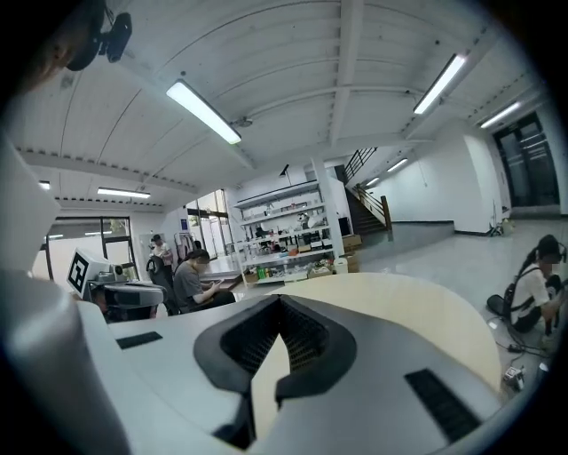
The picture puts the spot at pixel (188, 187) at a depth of three hundred twenty-three centimetres.
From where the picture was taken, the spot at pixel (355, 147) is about two hundred sixty-two centimetres away.
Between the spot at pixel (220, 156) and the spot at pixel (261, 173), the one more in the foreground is the spot at pixel (220, 156).
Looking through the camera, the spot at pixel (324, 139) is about two hundred fifty-nine centimetres away.
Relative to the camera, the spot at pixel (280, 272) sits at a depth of two hundred eighty-five centimetres.
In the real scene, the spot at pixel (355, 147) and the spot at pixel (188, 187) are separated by four hundred forty-four centimetres, point to point.
